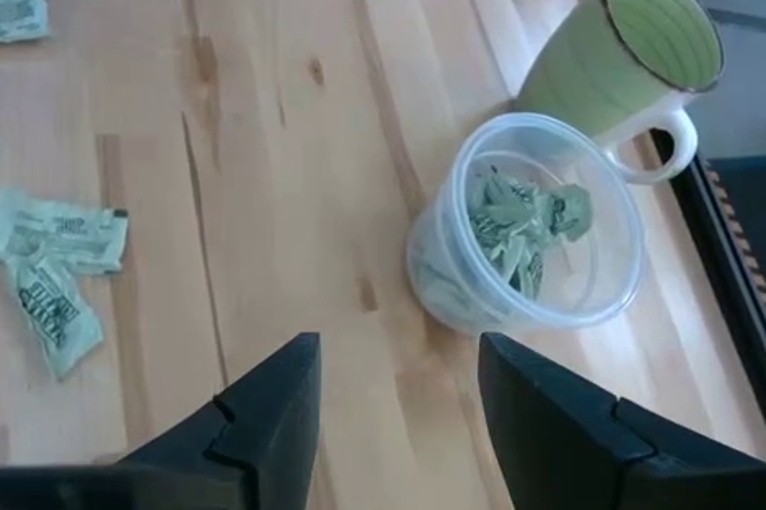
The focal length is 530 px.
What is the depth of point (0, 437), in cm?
21.2
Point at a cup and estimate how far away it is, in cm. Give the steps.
Pixel: (631, 56)
Opposite edges: (562, 24), (685, 103)
Apparent span = √((685 − 562)² + (103 − 24)²) = 146 px
True span ≈ 8.2 cm
Depth = focal length × true span / apparent span = 530 × 8.2 / 146 = 29.8 cm
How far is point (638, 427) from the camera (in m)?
0.069
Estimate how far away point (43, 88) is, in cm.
26.4
